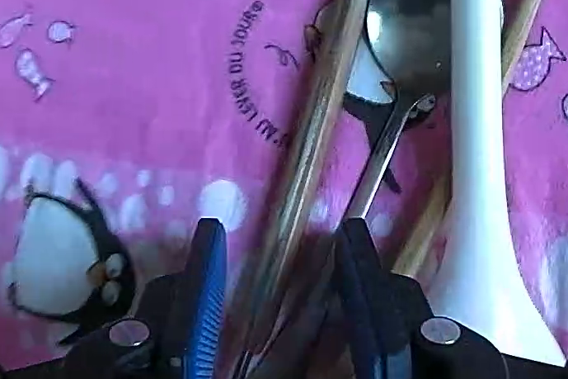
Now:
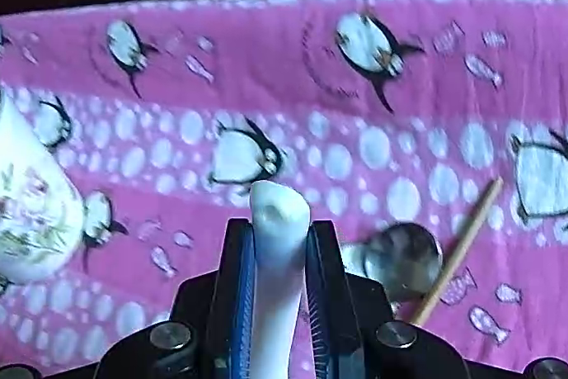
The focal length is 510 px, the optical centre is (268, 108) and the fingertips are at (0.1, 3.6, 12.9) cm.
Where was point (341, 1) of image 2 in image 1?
out of view
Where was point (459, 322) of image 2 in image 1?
[551, 122]
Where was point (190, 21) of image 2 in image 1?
out of view
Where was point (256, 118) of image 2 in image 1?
out of view
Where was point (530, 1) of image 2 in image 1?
out of view
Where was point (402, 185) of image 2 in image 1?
out of view
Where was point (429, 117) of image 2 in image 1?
out of view
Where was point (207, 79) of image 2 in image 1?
out of view
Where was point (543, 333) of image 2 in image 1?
out of view
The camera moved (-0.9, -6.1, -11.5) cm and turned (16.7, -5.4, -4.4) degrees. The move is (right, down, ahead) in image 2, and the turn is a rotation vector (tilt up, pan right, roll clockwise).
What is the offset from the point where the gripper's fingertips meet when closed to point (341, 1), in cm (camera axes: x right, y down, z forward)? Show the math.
In image 1: out of view, so can't triangulate
Depth by eye ≈ 32.1 cm
Right of the camera ≈ 4.7 cm
Down from the camera ≈ -6.9 cm
Offset = (right, down, depth) - fingertips = (4.7, -6.9, 32.1) - (0.1, 3.6, 12.9) = (4.6, -10.5, 19.2) cm
Would closing now pinch that exact spot? no
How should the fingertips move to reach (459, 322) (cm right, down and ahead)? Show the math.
In image 1: (551, 122)
Lens distortion: significant, but it mostly cancels in the depth
Corrected for the turn = (551, 122) rotated by (-16.7, 5.4, 4.4) degrees = (630, 309)
Disparity in x = 630 - 459 = 171 px
Pixels from centre = 630 - 268 = 362 px
Depth = (focal length · move right - pixels from centre · move ahead) / disparity = (510 · (-0.9) - 362 · (-11.5)) / 171 = (-459 - (-4163)) / 171 = 3704 / 171 = 21.7 cm
Right of the camera ≈ 9.1 cm
Down from the camera ≈ 10.2 cm
Offset = (right, down, depth) - fingertips = (9.1, 10.2, 21.7) - (0.1, 3.6, 12.9) = (9.0, 6.6, 8.8) cm
Would closing now pinch that exact spot? no
